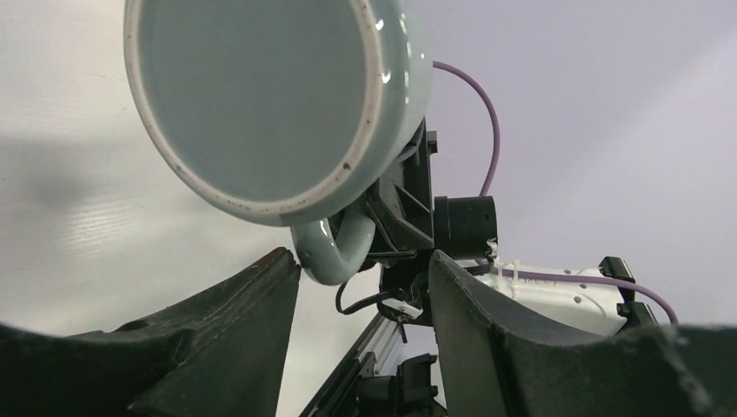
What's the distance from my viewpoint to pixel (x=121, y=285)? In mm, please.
279
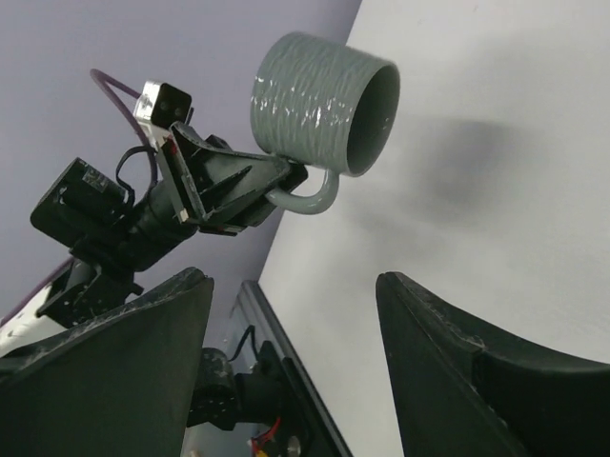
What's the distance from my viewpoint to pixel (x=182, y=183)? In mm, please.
346
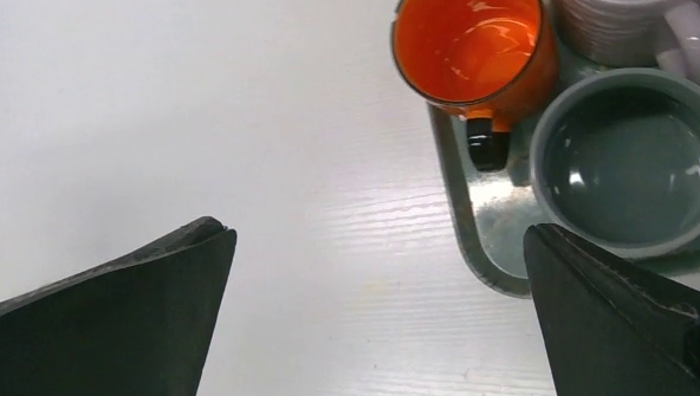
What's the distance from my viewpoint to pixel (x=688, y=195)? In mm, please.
289
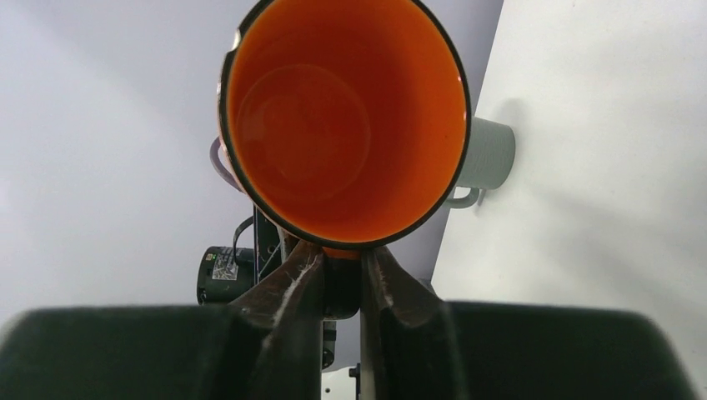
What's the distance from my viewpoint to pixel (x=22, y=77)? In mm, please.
612
